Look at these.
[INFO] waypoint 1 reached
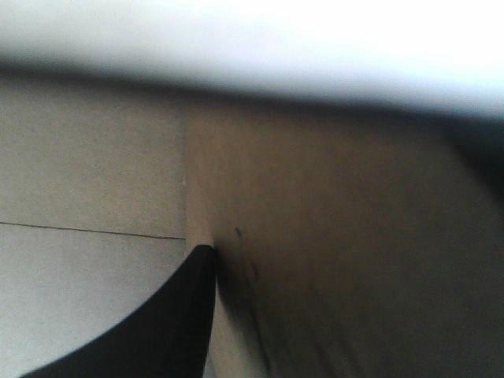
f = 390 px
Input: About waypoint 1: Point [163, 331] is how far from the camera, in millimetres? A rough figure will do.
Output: 73 mm
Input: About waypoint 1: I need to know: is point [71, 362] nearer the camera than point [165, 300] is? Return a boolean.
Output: true
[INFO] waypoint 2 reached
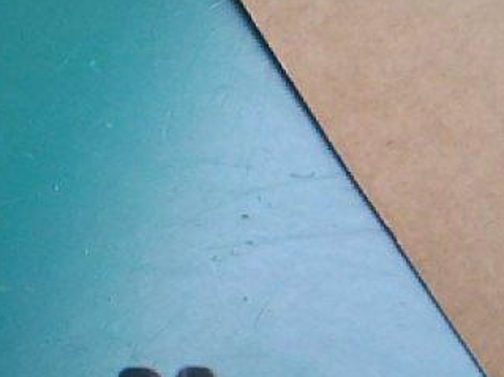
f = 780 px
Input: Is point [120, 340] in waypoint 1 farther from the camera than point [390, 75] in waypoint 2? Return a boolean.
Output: false
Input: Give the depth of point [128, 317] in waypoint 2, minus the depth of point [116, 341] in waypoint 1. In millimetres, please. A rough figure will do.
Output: 149 mm
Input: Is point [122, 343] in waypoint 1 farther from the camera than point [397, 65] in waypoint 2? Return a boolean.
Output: false
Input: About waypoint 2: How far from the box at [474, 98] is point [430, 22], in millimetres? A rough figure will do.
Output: 25 mm
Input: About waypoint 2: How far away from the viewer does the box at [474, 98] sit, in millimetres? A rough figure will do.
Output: 232 mm
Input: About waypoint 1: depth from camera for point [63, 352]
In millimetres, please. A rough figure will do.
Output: 248 mm
